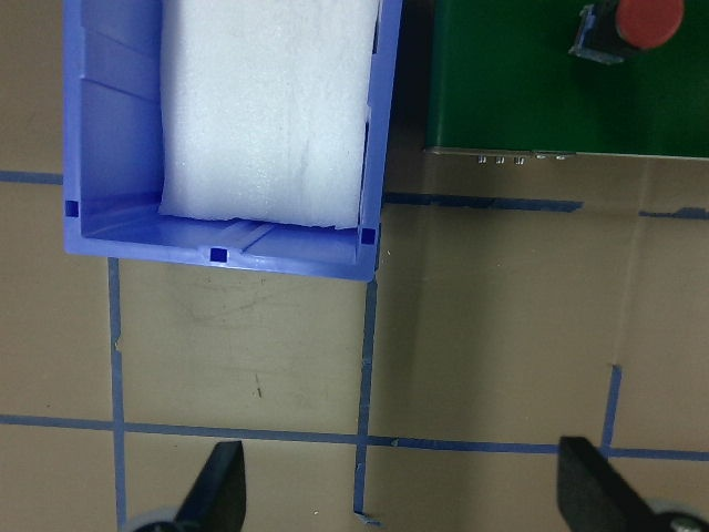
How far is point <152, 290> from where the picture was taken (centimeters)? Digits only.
47.9
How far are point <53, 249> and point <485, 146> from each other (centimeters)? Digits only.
39.2
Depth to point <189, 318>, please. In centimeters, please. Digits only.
48.4
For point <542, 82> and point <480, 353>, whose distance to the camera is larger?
point <480, 353>
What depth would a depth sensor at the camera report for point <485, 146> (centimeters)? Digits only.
38.0
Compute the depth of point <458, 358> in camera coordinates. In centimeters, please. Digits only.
49.1
